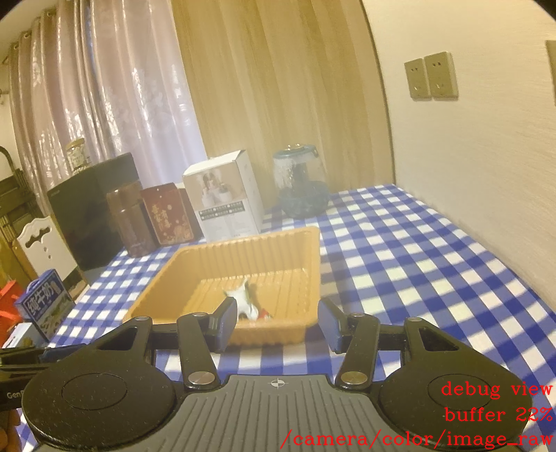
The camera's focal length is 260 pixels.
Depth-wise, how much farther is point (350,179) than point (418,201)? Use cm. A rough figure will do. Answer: 14
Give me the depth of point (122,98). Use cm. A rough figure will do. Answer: 125
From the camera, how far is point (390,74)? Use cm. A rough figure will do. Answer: 52
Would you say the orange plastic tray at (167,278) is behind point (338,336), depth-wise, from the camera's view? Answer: yes
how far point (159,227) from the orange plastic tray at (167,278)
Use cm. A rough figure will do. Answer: 27
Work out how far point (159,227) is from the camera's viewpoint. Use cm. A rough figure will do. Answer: 63
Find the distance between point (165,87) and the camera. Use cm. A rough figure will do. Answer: 126
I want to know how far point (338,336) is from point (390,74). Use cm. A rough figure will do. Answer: 68
